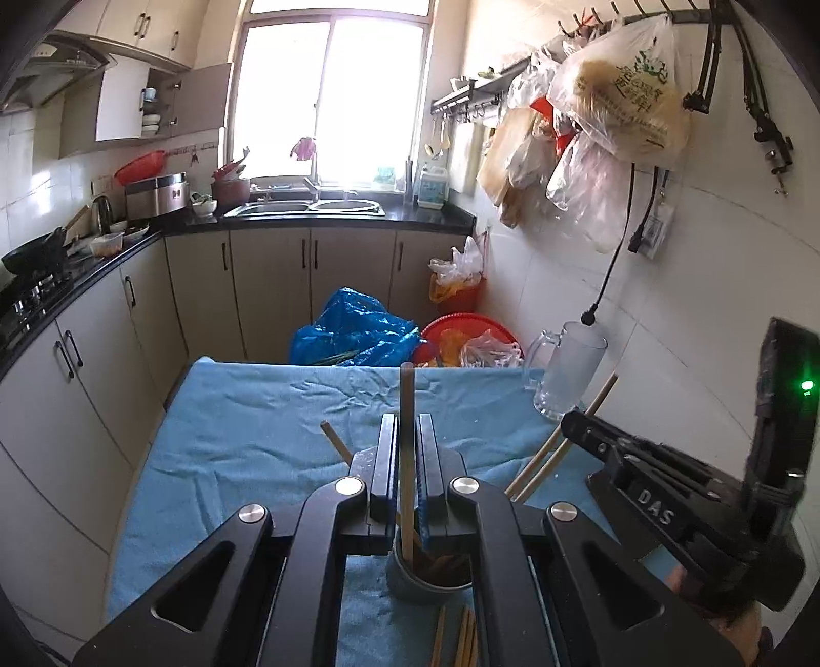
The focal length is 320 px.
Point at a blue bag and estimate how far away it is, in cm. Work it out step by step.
Position in the image: (353, 328)
Opposite edges: (304, 326), (418, 328)
Size in the image = sqrt((418 - 304)^2 + (328 - 326)^2) = 114 px
True size: about 29.7 cm
Depth = focal length * true size / size in the image = 320 * 29.7 / 114 = 83.4 cm
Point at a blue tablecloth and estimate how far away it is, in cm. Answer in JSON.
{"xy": [256, 420], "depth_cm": 39.7}
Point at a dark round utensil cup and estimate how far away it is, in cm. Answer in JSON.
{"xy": [428, 585], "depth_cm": 17.7}
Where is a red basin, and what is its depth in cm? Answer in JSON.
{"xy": [469, 329], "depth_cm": 95.8}
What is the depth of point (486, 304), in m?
1.232
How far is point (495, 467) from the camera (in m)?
0.387
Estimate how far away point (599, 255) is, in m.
0.611
